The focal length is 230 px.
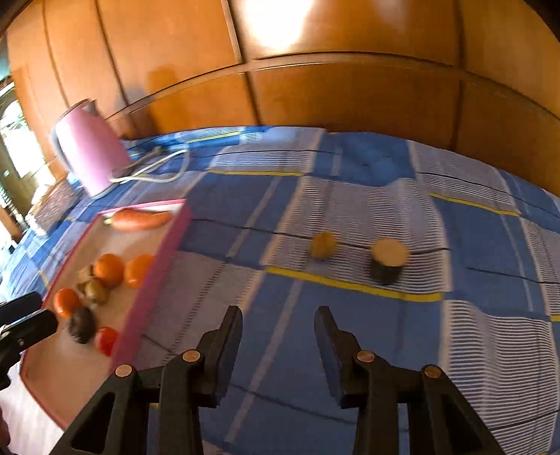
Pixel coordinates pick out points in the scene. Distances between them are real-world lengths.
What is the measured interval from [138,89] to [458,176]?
28.05 inches

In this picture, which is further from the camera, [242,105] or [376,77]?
[242,105]

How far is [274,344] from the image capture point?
0.527ft

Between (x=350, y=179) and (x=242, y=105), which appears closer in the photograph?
(x=350, y=179)

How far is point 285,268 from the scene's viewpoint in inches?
8.46

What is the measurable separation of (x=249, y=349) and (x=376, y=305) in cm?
10.8

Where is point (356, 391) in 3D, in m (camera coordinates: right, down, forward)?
(0.025, 0.052, 0.058)

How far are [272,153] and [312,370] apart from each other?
1.010ft

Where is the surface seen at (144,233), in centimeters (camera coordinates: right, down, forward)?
(-18.7, 0.5, 28.3)

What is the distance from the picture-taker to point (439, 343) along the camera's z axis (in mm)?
131

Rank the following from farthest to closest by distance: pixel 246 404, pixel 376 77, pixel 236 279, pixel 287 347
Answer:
pixel 376 77, pixel 236 279, pixel 287 347, pixel 246 404

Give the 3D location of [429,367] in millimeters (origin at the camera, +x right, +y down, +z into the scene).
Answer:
(55, 49, 60)

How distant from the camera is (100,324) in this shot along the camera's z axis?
7.17 inches

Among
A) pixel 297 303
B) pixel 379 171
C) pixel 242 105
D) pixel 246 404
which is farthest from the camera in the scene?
pixel 242 105

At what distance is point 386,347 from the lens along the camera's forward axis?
0.143 metres

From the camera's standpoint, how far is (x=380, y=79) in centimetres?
31.2

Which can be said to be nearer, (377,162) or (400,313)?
(400,313)

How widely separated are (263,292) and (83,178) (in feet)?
1.767

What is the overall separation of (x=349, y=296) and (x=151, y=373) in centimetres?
16.0

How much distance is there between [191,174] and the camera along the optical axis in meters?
0.379

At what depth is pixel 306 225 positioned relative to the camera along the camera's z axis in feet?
0.830

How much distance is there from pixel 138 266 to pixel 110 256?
0.058 meters

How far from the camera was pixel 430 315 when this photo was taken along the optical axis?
0.150 meters
